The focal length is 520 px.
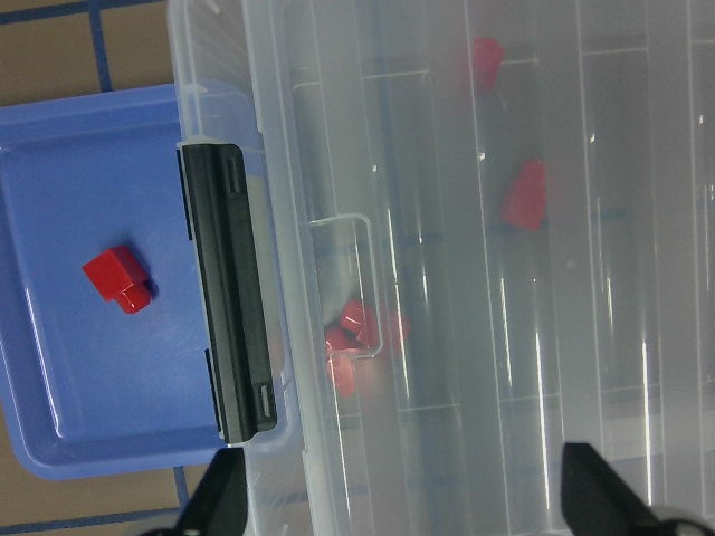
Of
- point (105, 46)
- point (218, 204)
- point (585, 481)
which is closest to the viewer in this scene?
point (585, 481)

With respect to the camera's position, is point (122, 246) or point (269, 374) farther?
point (122, 246)

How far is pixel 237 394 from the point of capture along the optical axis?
1.027ft

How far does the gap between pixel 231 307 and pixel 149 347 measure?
0.738 feet

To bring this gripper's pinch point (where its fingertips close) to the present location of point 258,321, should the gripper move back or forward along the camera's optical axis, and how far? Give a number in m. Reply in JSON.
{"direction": "forward", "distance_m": 0.158}

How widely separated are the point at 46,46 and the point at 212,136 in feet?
0.875

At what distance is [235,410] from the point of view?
314 millimetres

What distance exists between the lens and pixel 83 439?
0.500 m

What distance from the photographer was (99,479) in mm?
507

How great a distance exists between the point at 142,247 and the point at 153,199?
4.6 centimetres

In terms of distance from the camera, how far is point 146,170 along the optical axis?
1.529 feet

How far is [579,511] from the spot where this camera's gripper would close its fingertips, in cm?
5.2

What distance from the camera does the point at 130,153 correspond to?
0.464 meters

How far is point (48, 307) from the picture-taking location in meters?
0.484

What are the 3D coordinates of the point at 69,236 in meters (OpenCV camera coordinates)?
(-0.266, -0.031, 0.475)

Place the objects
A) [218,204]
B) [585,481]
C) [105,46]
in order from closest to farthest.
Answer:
[585,481], [218,204], [105,46]

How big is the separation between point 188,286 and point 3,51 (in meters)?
0.260

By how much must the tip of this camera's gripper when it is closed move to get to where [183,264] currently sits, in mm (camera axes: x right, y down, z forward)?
(-175, -63, 318)

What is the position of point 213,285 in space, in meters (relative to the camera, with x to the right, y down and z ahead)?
(-0.085, 0.009, 0.302)

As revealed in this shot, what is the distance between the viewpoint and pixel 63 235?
0.475m

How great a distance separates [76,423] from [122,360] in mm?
80

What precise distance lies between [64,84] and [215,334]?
0.307 metres

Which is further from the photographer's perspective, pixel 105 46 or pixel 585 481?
pixel 105 46

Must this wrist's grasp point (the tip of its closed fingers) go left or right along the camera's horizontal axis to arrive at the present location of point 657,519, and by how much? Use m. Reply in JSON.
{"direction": "right", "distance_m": 0.052}

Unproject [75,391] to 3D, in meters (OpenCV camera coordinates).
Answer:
(-0.272, 0.116, 0.494)

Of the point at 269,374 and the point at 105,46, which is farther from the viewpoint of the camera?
the point at 105,46

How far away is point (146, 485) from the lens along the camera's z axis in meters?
0.507
